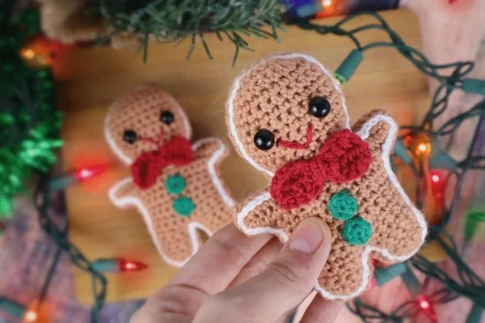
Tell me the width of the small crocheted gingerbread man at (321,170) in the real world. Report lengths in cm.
Close to 9 cm.
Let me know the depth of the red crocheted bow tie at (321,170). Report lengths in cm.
Somewhere near 32 cm.
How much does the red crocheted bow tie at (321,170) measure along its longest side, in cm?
close to 5 cm
